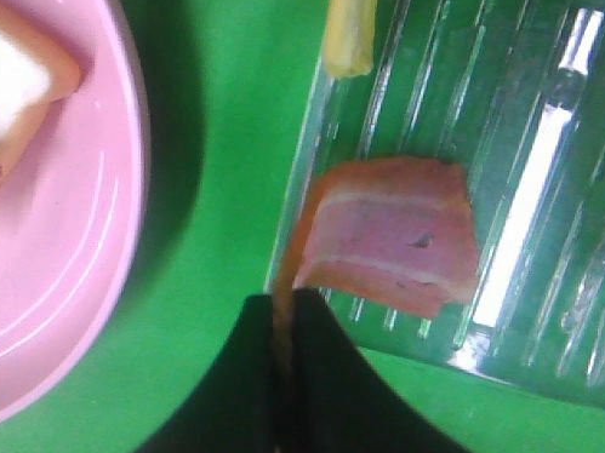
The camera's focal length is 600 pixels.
* **point (192, 204) camera depth (centimeters):** 19.8
* **point (524, 34) distance from lens (centimeters):** 17.4
* **est. distance point (138, 4) to point (593, 245) (centimeters):** 15.7
* **range to point (171, 172) (centimeters):** 19.5
* **point (108, 99) depth from viewpoint (centimeters):** 17.8
* **direct distance point (108, 99)–point (524, 34) (centimeters):** 12.3
* **point (593, 245) camera depth (centimeters):** 19.3
